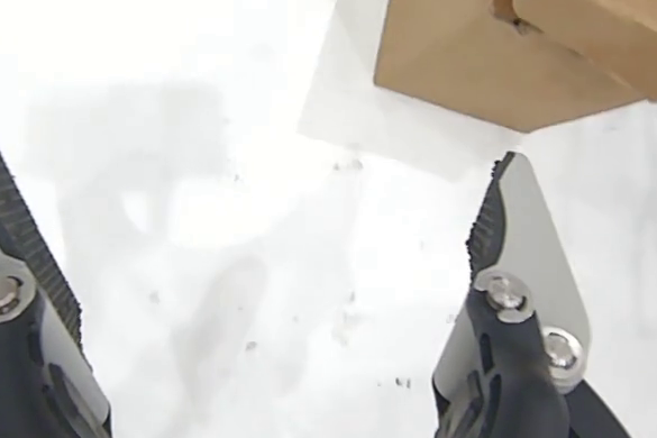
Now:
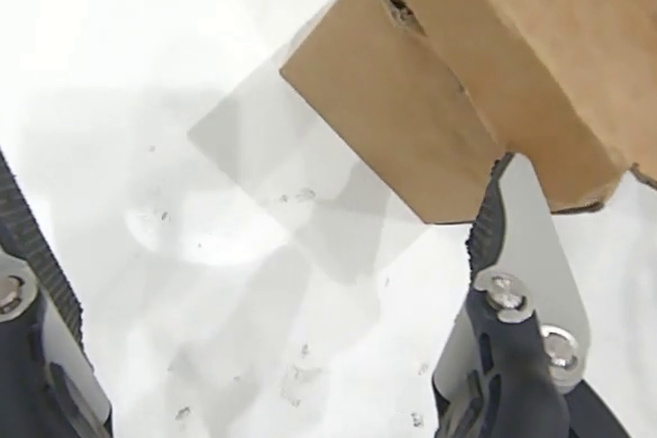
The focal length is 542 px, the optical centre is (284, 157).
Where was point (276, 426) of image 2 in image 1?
[328, 369]
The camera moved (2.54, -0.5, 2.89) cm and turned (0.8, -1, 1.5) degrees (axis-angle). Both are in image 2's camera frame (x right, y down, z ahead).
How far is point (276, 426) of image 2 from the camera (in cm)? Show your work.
In image 1: (328, 369)
Lens distortion: small
With the camera's turn undone = (328, 369) rotated by (-0.8, 1, -1.5) degrees = (343, 377)
Parallax in x = 343 - 276 = 67 px
Pixels from centre = 343 - 284 = 59 px
Depth = (focal length * move right - pixels from centre * move ahead) / parallax = (542 * 2.54 - 59 * 2.89) / 67 = (1376.68 - 170.51) / 67 = 1206.17 / 67 = 18.0 cm
